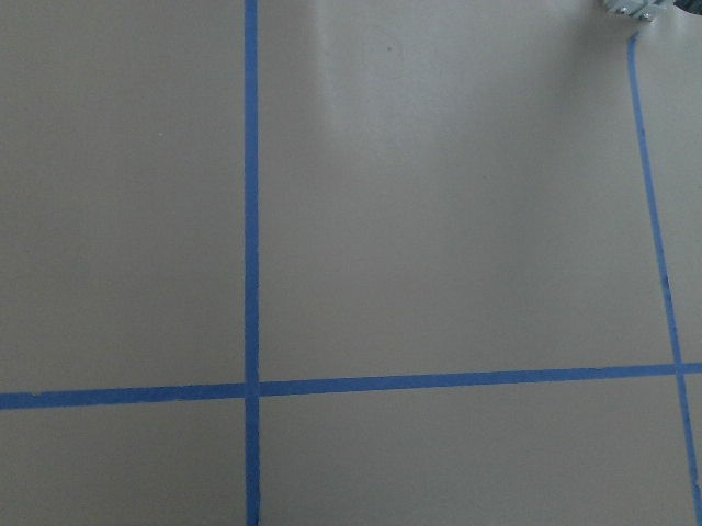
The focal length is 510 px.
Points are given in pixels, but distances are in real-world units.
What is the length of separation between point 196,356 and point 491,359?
0.769ft

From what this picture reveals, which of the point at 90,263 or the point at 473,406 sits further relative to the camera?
the point at 473,406

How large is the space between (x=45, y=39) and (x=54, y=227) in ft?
0.447

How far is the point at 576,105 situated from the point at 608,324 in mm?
215

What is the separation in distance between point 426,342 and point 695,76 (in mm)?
454

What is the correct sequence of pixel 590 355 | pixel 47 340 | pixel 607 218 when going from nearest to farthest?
1. pixel 47 340
2. pixel 590 355
3. pixel 607 218

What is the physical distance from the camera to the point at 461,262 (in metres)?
0.430

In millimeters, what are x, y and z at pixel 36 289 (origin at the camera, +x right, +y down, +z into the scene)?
(-203, 15, 329)

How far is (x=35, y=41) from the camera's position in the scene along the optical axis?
13.98 inches

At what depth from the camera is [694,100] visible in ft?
1.833

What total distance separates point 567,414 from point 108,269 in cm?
38.2

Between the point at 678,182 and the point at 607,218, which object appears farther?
the point at 678,182

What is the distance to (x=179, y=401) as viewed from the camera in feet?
1.128

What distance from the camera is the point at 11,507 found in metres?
0.304

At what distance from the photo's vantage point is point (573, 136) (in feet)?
1.621

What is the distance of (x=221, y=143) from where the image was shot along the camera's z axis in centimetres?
38.4

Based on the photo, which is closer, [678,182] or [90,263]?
[90,263]

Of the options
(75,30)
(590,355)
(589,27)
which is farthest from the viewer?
(589,27)

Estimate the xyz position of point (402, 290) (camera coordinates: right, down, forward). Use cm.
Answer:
(4.0, 2.0, 40.9)

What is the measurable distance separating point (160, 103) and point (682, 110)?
531 mm

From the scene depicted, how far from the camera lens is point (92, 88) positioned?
14.24 inches

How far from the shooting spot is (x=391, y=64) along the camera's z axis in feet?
1.455

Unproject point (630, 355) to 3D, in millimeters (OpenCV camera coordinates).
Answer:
(256, 82, 468)
